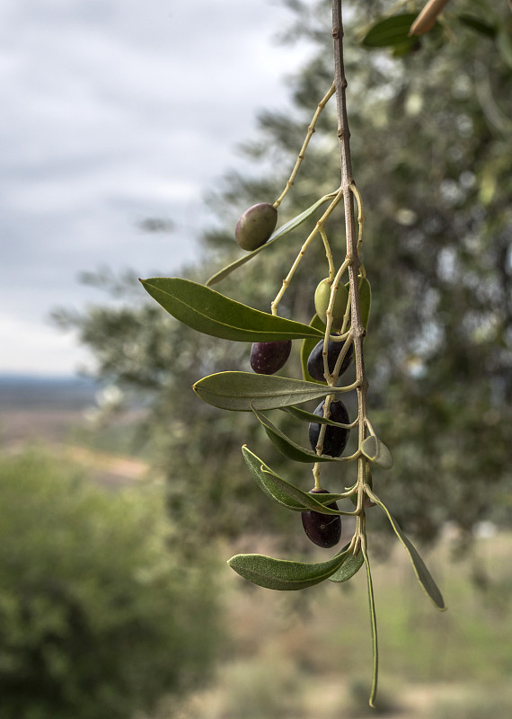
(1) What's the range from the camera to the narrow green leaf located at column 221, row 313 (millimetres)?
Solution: 363 millimetres
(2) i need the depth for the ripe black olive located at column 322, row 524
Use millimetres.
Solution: 371 millimetres
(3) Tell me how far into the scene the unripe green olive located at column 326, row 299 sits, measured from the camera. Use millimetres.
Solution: 395 millimetres
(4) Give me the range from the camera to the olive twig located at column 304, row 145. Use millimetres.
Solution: 386 millimetres
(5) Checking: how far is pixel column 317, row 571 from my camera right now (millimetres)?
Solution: 352 millimetres
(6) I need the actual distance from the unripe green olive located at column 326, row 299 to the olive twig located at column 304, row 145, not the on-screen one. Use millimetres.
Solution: 58 millimetres
